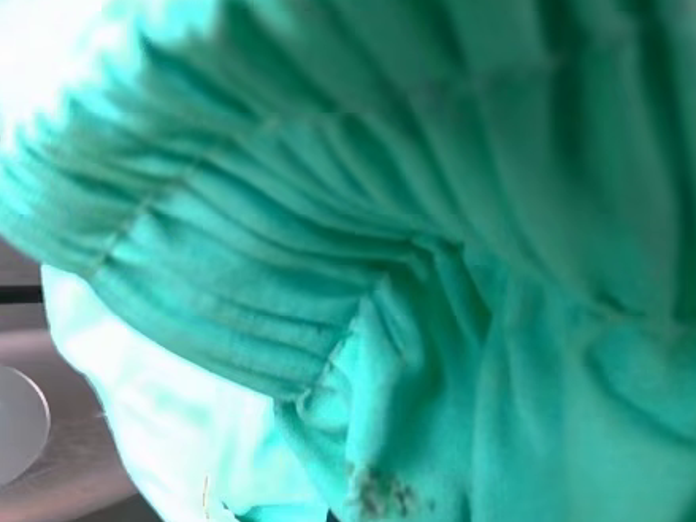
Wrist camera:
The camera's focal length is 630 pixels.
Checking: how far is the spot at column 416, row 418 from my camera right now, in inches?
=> 2.5 inches
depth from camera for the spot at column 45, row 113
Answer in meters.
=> 0.069 meters
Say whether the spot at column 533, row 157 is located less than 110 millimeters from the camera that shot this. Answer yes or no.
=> yes
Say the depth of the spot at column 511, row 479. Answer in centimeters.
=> 5.9 centimeters
